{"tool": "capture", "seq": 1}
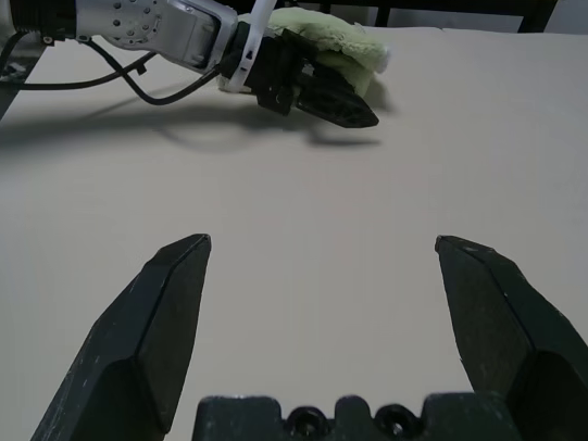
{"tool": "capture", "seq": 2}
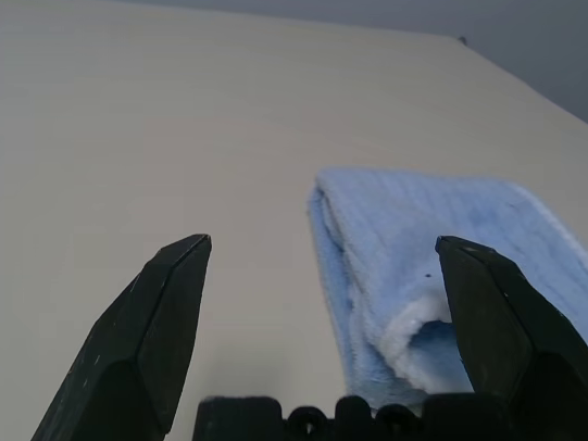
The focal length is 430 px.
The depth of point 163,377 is 8.7 cm.
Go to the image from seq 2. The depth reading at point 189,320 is 10.5 cm.
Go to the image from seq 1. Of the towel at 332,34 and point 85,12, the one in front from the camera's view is point 85,12.
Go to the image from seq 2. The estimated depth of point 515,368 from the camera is 8.3 cm.
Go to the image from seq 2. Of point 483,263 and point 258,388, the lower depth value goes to point 483,263.
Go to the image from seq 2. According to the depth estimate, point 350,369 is 18.1 cm from the camera.
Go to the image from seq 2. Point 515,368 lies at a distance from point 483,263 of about 2.6 cm.
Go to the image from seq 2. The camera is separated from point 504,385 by 8.6 cm.
